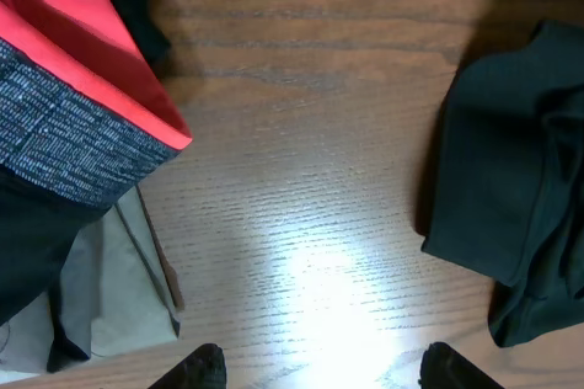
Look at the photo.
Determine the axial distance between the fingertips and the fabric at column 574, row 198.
The approach depth from the fingertips to the fabric at column 574, row 198 is about 147 millimetres.

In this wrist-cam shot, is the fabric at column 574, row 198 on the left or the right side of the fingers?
To line up with the fabric at column 574, row 198, the gripper must shift right.

